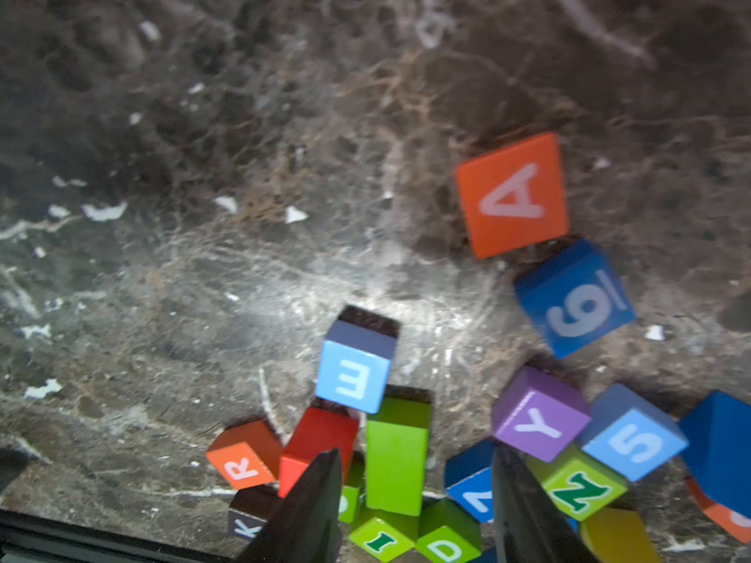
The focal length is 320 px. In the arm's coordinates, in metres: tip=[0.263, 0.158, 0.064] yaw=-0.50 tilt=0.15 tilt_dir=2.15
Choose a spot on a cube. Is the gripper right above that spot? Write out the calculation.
Cube: at (540, 411)
Where the gripper would land: (431, 358)
Offset right in the image ≈ 0.046 m
Offset up in the image ≈ -0.010 m
Image right, in the arm's axes = (cos(yaw), sin(yaw)) = (cos(-0.50), sin(-0.50)) = (0.878, -0.479)
Image up, in the arm's axes = (-sin(yaw), cos(yaw)) = (0.479, 0.878)
Move = offset right · image right + offset up · image up = 0.046 · (0.878, -0.479) + (-0.010) · (0.479, 0.878) = (0.036, -0.031) m
New position = tip + move = (0.263, 0.158) + (0.036, -0.031) = (0.299, 0.127) m
Distance to move = √(0.036² + (-0.031)²) = 0.048 m
Lined up (within 0.02 m)? 0.048 ≥ 0.02, so no
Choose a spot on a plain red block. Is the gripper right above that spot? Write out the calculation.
Plain red block: at (324, 430)
Where the gripper would land: (431, 358)
Offset right in the image ≈ -0.051 m
Offset up in the image ≈ -0.037 m
Image right, in the arm's axes = (cos(yaw), sin(yaw)) = (cos(-0.50), sin(-0.50)) = (0.878, -0.479)
Image up, in the arm's axes = (-sin(yaw), cos(yaw)) = (0.479, 0.878)
Move = offset right · image right + offset up · image up = -0.051 · (0.878, -0.479) + (-0.037) · (0.479, 0.878) = (-0.063, -0.008) m
New position = tip + move = (0.263, 0.158) + (-0.063, -0.008) = (0.200, 0.150) m
Distance to move = √((-0.063)² + (-0.008)²) = 0.064 m
Lined up (within 0.02 m)? 0.064 ≥ 0.02, so no
